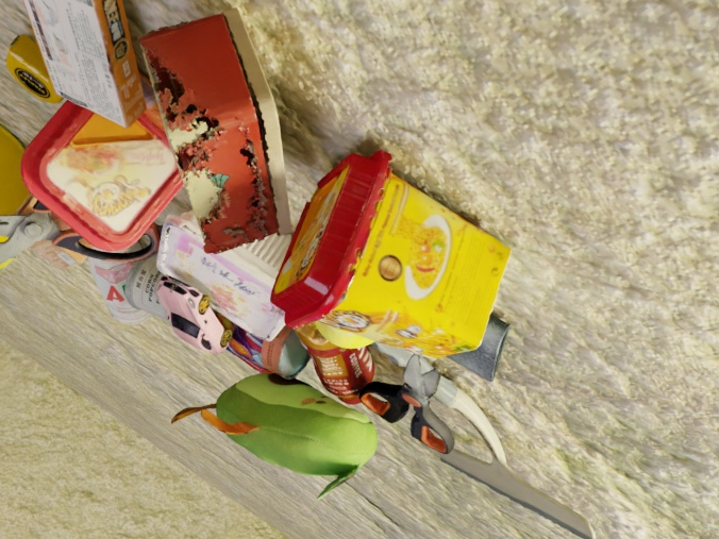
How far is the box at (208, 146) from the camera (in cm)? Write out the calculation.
Edge pixels: (191, 21), (256, 241)
Physical size ≈ 14.9 cm
Apparent size = √((256 - 191)² + (241 - 21)²) = 229 px
Focal length ≈ 980 px
Depth = focal length · physical size / apparent size = 980 · 14.9 / 229 = 63.8 cm
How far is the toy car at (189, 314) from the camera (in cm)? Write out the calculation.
Edge pixels: (161, 276), (221, 352)
Physical size ≈ 9.5 cm
Apparent size = √((221 - 161)² + (352 - 276)²) = 97 px
Depth = focal length · physical size / apparent size = 980 · 9.5 / 97 = 96.0 cm
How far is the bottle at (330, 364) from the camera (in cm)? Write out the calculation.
Edge pixels: (311, 324), (353, 405)
Physical size ≈ 8.9 cm
Apparent size = √((353 - 311)² + (405 - 324)²) = 91 px
Depth = focal length · physical size / apparent size = 980 · 8.9 / 91 = 95.8 cm
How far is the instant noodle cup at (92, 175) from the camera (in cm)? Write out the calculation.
Edge pixels: (52, 116), (160, 214)
Physical size ≈ 12.1 cm
Apparent size = √((160 - 52)² + (214 - 116)²) = 146 px
Depth = focal length · physical size / apparent size = 980 · 12.1 / 146 = 81.2 cm
